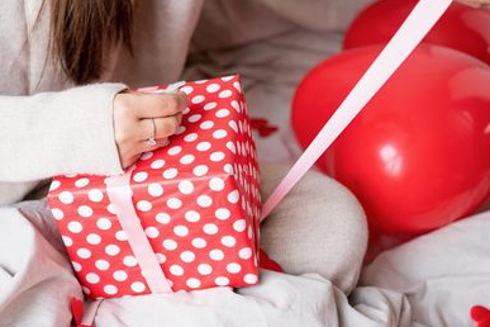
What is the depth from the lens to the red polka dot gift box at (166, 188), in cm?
65.5
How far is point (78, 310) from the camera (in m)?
0.705
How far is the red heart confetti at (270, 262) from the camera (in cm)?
75.1
